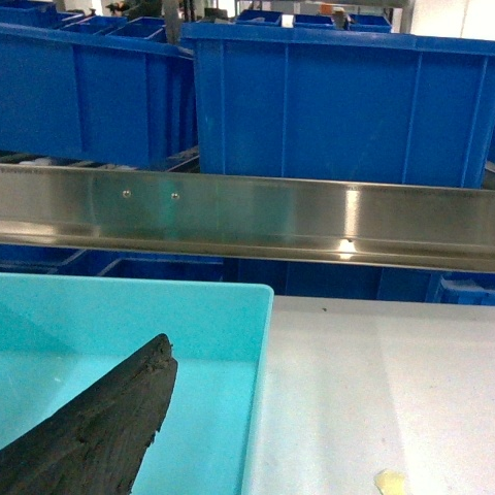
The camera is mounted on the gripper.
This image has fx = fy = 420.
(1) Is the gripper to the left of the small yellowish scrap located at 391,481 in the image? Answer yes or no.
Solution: yes
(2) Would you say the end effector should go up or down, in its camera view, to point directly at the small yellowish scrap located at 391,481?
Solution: Shift down.
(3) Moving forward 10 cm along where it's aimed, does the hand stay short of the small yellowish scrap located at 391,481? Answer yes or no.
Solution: yes
